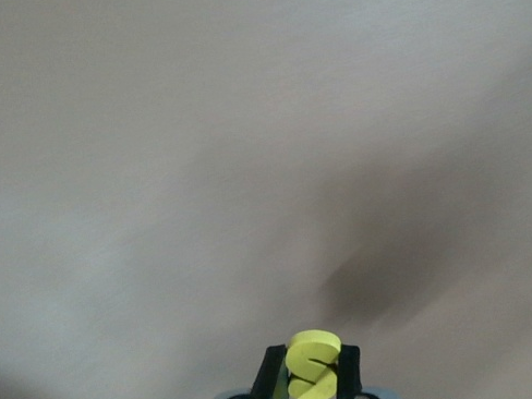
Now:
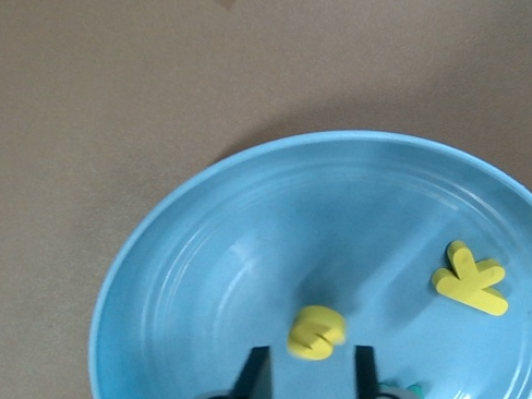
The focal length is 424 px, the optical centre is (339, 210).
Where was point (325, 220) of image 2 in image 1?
out of view
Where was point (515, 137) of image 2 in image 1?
[28, 388]
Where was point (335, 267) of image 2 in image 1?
out of view
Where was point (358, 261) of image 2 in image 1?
out of view
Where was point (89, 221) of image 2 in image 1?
out of view
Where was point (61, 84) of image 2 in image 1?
out of view
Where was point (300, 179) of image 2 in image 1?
out of view
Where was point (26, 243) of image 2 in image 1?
out of view
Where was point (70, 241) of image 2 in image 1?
out of view
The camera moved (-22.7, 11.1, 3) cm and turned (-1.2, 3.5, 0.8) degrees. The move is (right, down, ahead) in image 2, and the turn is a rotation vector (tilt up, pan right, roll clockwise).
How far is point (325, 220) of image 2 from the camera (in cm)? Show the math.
Match in image 1: out of view, so can't triangulate
Depth by eye ≈ 16.5 cm
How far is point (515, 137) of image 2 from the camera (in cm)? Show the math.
Match in image 1: (28, 388)
Lens distortion: small
Without the rotation = (28, 388) rotated by (1.2, -3.5, -0.8) degrees = (-8, 391)
Shift in x = -8 − 515 = -523 px
Pixels from centre = -8 − 339 = -347 px
Depth = (focal length × move right − pixels from centre × move ahead) ÷ shift = (424 × (-22.7) − (-347) × 3) ÷ (-523) = (-9624.8 − (-1041)) ÷ (-523) = -8583.8 ÷ (-523) = 16.4 cm
